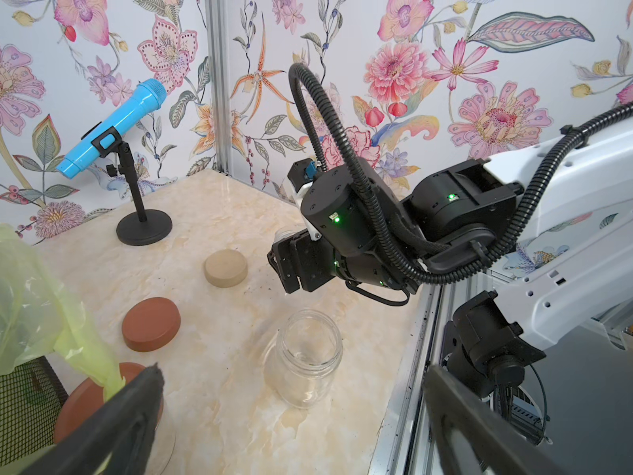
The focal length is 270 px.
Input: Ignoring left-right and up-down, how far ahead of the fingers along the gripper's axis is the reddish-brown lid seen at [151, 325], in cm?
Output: 24.5 centimeters
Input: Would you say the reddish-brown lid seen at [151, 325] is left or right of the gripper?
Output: left
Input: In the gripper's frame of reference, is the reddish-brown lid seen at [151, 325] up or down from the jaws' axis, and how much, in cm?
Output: 22.0 centimeters down
